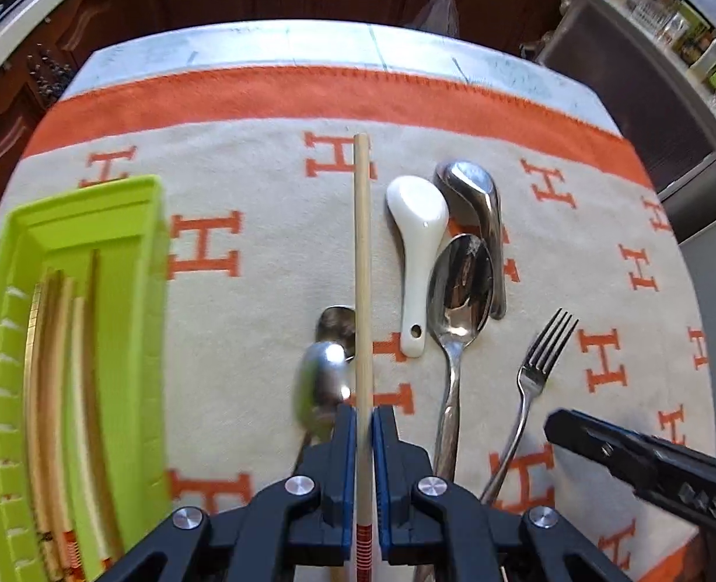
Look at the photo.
Distance from the spot at pixel (266, 149) to the spot at pixel (376, 233)?
A) 16 centimeters
B) 10 centimeters
C) 26 centimeters
Answer: B
If I'm looking through this camera, how far away is the spot at pixel (376, 233)?
A) 22 centimeters
B) 12 centimeters
Answer: A
distance camera the spot at pixel (266, 149)
A) 23 centimeters
B) 11 centimeters
C) 5 centimeters
D) 47 centimeters
Answer: A
Please tell me whether the spot at pixel (555, 205) or the spot at pixel (228, 530) is farther from the camera.
A) the spot at pixel (555, 205)
B) the spot at pixel (228, 530)
Answer: A
Give the depth of the spot at pixel (559, 403) relative to the camera.
A) 32 centimeters
B) 19 centimeters
Answer: B
Checking: how far is the spot at pixel (157, 329) from the spot at pixel (611, 354)?
A) 47 centimeters
B) 29 centimeters
Answer: B
